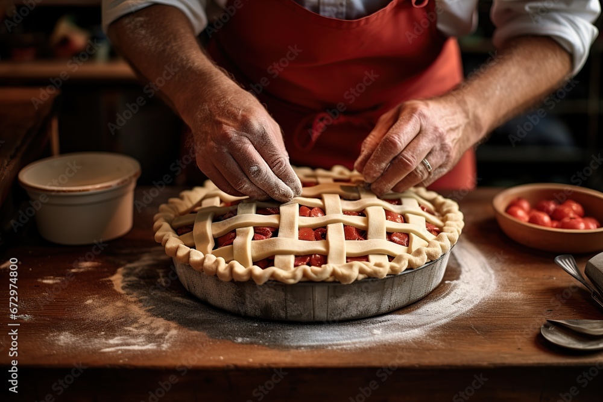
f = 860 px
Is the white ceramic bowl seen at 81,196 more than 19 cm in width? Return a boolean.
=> false
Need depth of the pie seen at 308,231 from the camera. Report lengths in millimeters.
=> 789 mm
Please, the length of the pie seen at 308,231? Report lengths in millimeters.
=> 285 mm
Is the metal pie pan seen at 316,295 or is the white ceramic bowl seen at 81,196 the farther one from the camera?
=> the white ceramic bowl
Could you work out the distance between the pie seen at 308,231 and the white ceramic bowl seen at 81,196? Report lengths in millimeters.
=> 247 mm
